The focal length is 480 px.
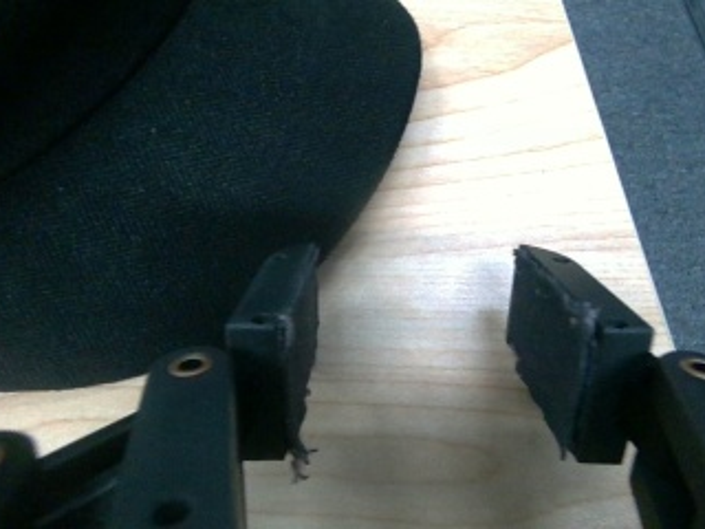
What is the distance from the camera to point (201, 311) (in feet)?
0.39

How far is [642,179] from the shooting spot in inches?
33.74

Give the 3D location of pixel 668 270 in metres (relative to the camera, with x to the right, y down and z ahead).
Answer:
(0.526, 0.009, 0.776)

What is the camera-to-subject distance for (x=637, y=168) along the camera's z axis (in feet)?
2.85

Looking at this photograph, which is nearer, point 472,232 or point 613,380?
point 613,380

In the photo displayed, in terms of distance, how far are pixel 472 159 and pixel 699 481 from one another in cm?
10.4

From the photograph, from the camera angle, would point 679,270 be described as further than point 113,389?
Yes

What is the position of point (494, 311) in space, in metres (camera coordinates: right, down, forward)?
(0.036, 0.012, 0.119)

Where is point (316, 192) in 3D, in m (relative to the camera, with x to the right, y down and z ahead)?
(-0.009, -0.018, 0.120)

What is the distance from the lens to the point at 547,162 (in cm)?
13.7

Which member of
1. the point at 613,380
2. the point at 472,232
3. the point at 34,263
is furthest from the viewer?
the point at 472,232

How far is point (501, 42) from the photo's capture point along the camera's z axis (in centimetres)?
15.9

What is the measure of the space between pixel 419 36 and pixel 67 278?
0.12 meters

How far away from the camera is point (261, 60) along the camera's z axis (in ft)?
0.37

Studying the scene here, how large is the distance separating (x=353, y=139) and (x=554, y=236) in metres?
0.06

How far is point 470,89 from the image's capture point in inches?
5.93

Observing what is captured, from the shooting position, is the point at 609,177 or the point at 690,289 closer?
the point at 609,177

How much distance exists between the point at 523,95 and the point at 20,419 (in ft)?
0.55

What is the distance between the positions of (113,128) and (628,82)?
1.12 metres

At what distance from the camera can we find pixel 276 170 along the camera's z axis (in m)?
0.12

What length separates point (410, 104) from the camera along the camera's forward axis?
142 millimetres

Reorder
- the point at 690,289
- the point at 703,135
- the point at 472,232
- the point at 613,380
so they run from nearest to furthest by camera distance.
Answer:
the point at 613,380 → the point at 472,232 → the point at 690,289 → the point at 703,135

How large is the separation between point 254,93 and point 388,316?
0.203 feet
